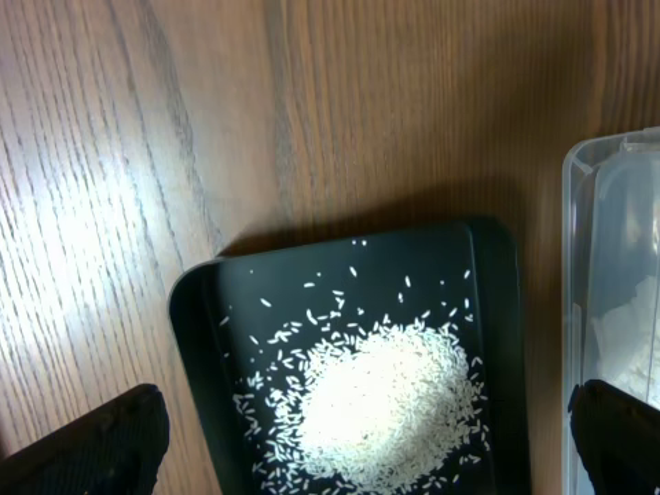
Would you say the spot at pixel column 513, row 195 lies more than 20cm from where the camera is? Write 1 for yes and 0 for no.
1

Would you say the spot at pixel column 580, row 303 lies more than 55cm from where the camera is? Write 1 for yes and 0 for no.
0

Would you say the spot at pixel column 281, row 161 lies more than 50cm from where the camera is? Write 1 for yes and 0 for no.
0

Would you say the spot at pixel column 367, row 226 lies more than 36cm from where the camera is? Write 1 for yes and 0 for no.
0

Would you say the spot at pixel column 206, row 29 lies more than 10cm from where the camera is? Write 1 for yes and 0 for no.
1

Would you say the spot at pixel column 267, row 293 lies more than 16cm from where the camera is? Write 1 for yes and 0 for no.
1

